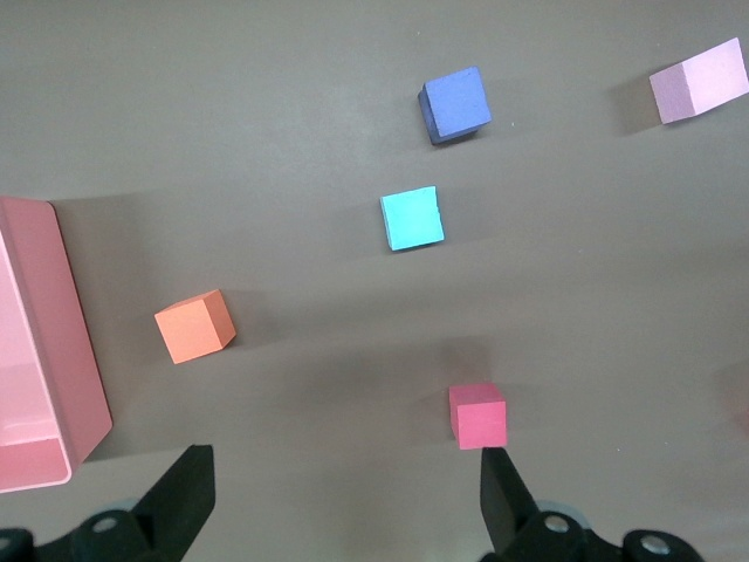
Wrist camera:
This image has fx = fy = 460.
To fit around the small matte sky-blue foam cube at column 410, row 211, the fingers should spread 6.1 cm.
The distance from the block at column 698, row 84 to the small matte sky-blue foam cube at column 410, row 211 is 33.6 cm.
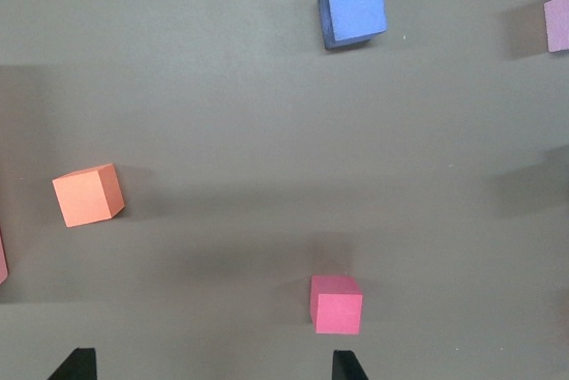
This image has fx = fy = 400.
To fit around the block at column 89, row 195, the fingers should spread 7.8 cm.
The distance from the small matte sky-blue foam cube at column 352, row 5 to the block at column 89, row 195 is 37.5 cm.
